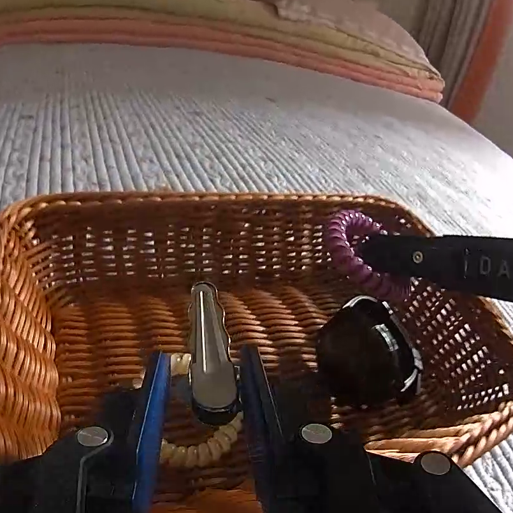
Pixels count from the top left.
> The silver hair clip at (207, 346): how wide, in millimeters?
Maybe 13mm.
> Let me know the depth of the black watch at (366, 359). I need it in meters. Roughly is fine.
It's 0.18m away.
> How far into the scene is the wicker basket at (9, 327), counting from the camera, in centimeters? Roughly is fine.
It's 15cm away.
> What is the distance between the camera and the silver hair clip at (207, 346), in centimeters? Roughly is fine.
Approximately 13cm.
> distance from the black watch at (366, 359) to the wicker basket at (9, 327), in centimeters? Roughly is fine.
~16cm
